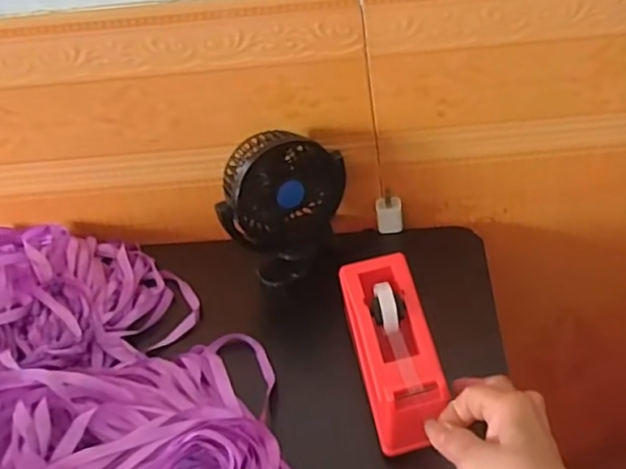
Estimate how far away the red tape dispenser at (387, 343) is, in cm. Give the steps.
Endpoints: (373, 258), (422, 448)
Real size ≈ 15.6 cm
Apparent size = √((422 - 373)² + (448 - 258)²) = 196 px
Focal length ≈ 620 px
Distance from the camera = focal length × real size / apparent size = 620 × 15.6 / 196 = 49.3 cm
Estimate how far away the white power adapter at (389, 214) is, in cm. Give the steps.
Endpoints: (387, 189), (392, 234)
Real size ≈ 4.8 cm
Apparent size = √((392 - 387)² + (234 - 189)²) = 45 px
Distance from the camera = focal length × real size / apparent size = 620 × 4.8 / 45 = 66.1 cm
